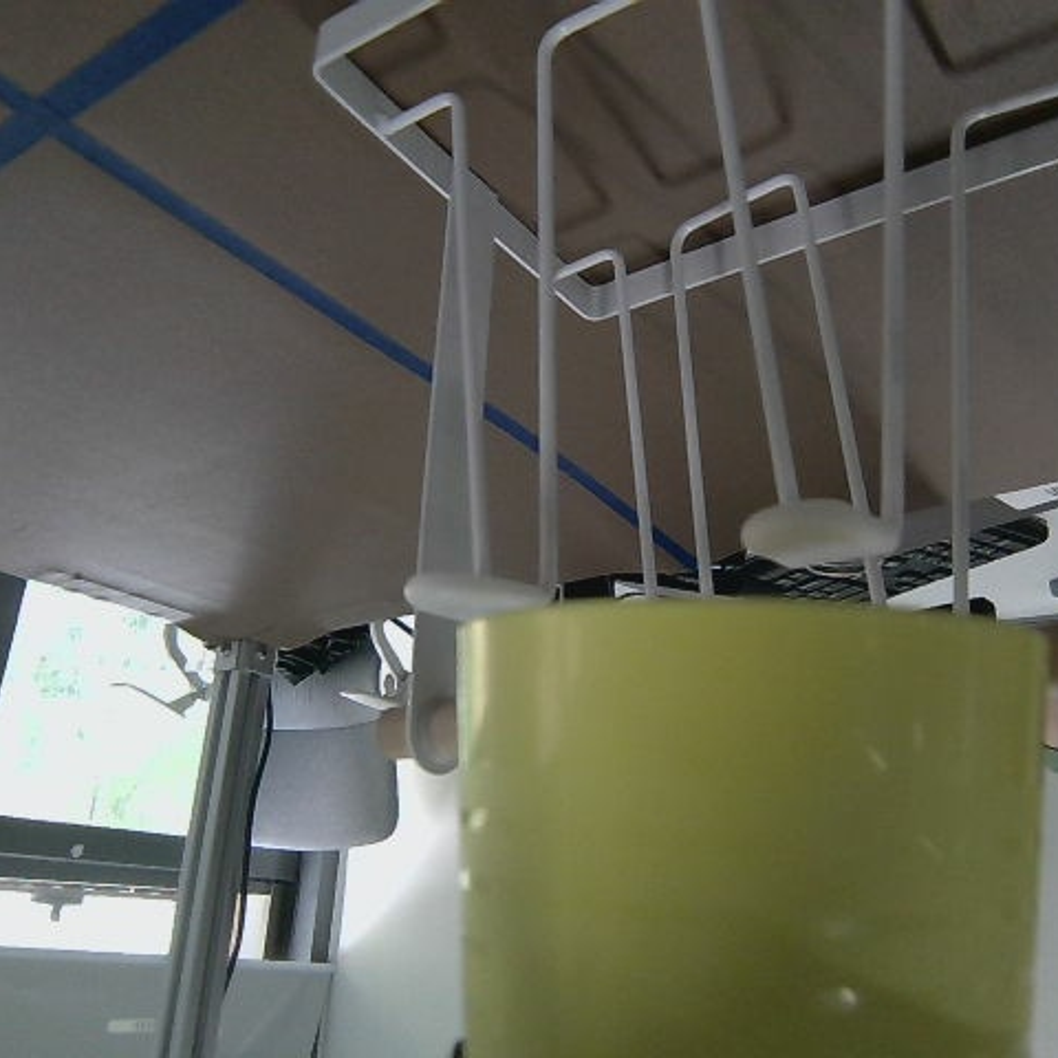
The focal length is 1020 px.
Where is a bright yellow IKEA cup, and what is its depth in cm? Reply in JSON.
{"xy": [754, 821], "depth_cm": 10.7}
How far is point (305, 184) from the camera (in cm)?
31.6
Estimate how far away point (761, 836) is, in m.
0.107
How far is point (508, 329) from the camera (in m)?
0.387
